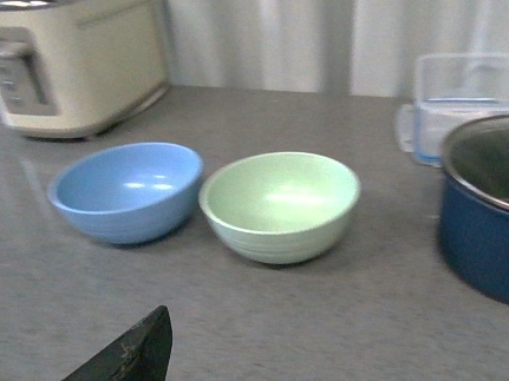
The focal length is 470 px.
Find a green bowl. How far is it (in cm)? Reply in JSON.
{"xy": [276, 208], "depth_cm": 45.4}
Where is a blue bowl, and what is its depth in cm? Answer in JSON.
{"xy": [128, 194], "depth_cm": 48.3}
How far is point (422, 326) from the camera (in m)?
0.338
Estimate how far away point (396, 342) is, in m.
0.326
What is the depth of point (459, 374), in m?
0.302
